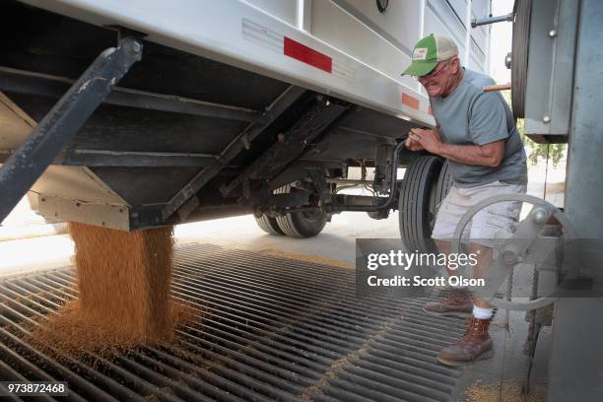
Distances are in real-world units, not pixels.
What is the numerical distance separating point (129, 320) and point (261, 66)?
183 centimetres

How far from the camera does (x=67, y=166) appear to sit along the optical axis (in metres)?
2.15

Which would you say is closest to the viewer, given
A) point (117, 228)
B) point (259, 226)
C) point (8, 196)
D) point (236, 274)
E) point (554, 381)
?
point (8, 196)

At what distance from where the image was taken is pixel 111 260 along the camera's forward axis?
297cm

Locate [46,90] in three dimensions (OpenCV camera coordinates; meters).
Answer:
(-0.92, -0.40, 1.69)

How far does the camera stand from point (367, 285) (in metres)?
3.92

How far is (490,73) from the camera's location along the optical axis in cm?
743

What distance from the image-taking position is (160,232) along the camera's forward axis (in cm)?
297

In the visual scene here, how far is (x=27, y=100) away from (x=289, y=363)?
177 cm

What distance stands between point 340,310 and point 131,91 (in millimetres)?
2174

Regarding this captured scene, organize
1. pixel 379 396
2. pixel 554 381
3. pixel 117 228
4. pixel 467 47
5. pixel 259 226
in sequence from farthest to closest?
pixel 259 226, pixel 467 47, pixel 117 228, pixel 379 396, pixel 554 381

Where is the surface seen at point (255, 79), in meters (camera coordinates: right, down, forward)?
(-0.22, -0.59, 2.27)

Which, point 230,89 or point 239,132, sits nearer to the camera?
point 230,89

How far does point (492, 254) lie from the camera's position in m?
2.37

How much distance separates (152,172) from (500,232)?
177cm

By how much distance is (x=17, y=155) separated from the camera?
127cm

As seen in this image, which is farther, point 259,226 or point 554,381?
point 259,226

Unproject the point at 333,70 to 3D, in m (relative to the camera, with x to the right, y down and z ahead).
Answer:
(0.17, -0.67, 2.41)

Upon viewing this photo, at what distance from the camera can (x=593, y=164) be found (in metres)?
1.52

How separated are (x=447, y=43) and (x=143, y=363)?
235 cm

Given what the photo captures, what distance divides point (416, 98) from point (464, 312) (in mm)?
1677

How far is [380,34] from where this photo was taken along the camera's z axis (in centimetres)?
304

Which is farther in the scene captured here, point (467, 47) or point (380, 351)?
point (467, 47)
